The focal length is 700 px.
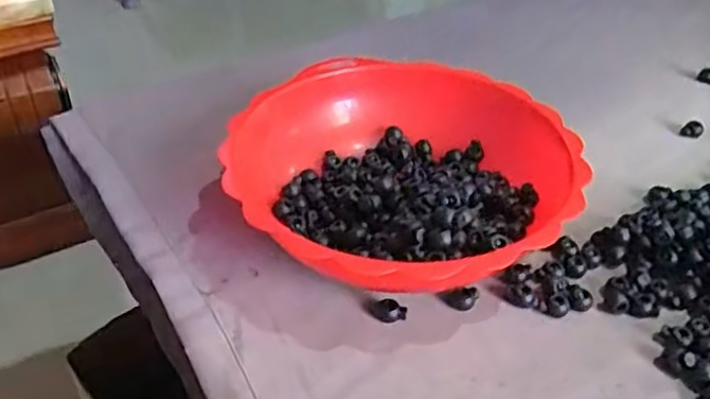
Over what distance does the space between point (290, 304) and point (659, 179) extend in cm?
32.3

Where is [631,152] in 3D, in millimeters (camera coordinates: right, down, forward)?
(241, -41, 609)

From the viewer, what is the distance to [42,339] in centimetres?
117.9

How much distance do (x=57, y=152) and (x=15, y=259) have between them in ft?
2.439

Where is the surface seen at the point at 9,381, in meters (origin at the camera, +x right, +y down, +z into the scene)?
(-0.506, 0.266, 1.020)

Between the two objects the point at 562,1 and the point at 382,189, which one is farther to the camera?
the point at 562,1

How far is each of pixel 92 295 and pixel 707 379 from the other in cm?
103.7

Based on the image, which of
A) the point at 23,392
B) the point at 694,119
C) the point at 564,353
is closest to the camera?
the point at 564,353

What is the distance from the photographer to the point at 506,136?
0.552 meters

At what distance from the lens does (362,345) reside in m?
0.439

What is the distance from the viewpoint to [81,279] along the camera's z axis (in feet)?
3.998

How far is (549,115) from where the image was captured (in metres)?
0.537

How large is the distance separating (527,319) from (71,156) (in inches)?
15.62

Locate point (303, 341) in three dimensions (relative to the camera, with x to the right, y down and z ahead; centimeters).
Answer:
(-3.2, 8.9, 43.8)

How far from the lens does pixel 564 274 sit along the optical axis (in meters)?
0.481

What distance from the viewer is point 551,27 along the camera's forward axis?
0.895 meters

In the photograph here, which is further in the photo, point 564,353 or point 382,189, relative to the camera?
point 382,189

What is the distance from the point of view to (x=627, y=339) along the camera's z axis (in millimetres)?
443

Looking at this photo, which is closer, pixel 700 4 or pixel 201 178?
pixel 201 178

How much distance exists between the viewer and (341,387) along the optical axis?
1.355 ft

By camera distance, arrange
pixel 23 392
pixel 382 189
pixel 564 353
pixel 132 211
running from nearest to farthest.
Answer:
pixel 564 353 < pixel 382 189 < pixel 132 211 < pixel 23 392

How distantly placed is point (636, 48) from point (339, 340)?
0.649 metres

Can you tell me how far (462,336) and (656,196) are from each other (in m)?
0.217
